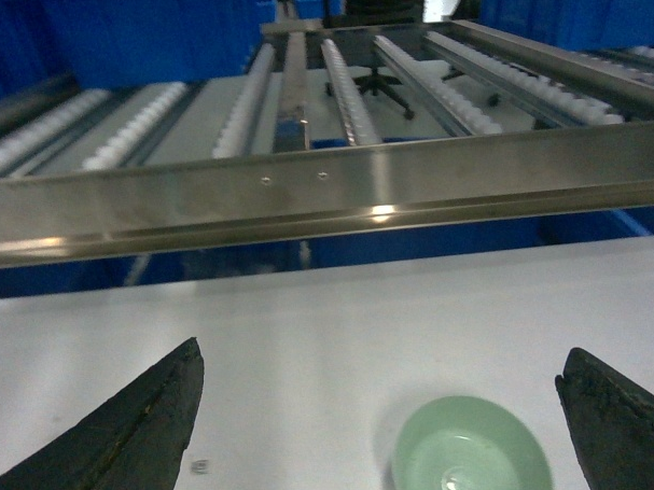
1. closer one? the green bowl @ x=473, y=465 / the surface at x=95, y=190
The green bowl @ x=473, y=465 is the nearer one.
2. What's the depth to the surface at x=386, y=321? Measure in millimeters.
Somewhere near 484 mm.
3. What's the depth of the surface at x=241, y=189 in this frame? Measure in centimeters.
The surface at x=241, y=189 sits about 43.8 cm away.
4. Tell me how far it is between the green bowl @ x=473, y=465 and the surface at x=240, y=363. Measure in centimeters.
About 24.7 cm.
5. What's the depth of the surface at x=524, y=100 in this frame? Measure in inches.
Depth: 27.6 in.
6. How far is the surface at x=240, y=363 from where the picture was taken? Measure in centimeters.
Roughly 45.7 cm.
